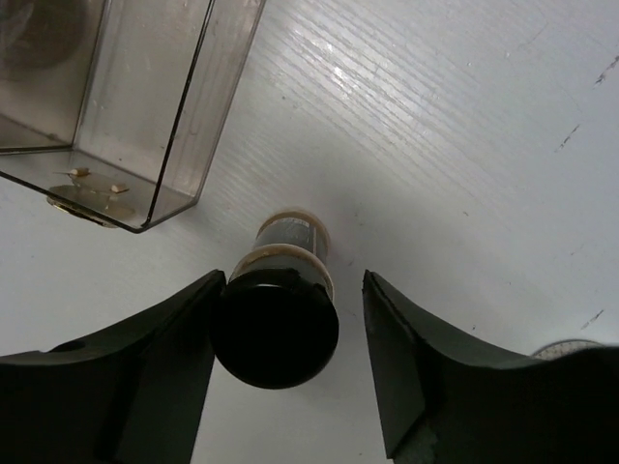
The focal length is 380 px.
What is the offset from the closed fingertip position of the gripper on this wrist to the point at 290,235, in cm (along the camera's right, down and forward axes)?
(-0.2, -1.8, 2.0)

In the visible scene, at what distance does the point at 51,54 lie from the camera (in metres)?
0.190

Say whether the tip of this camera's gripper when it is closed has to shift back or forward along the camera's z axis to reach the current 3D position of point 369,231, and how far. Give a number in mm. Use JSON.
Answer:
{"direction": "forward", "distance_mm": 63}

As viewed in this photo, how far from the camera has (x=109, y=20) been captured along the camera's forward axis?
0.197 metres

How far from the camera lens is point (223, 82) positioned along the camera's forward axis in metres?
0.200

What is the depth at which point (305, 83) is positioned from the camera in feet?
0.644

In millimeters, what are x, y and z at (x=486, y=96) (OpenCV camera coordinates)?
(89, -71, 189)

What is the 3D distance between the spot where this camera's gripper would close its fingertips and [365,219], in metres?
0.077

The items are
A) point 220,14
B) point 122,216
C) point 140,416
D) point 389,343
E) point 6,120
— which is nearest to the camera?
point 140,416

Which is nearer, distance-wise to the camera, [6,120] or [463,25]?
[463,25]

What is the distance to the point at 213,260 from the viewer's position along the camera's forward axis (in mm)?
226

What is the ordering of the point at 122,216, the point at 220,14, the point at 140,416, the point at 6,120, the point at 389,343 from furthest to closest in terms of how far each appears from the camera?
the point at 6,120 → the point at 220,14 → the point at 122,216 → the point at 389,343 → the point at 140,416

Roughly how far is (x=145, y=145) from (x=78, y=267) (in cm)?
9.1

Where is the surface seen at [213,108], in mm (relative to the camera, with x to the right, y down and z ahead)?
(-52, -70, 204)

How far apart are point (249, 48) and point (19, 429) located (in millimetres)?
190

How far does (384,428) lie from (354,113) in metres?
0.150

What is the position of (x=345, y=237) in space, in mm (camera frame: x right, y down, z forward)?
(20, 0, 215)

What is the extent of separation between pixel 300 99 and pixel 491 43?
98 mm

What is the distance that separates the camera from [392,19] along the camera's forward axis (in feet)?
0.606

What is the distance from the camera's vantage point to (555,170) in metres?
0.195

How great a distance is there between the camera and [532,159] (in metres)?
0.194

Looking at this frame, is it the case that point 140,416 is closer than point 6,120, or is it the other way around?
point 140,416

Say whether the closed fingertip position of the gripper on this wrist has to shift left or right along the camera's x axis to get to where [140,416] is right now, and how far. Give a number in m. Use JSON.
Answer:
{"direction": "left", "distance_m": 0.028}

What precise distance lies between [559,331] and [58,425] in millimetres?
244

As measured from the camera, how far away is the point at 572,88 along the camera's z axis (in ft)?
0.605

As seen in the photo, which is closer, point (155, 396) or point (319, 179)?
point (155, 396)
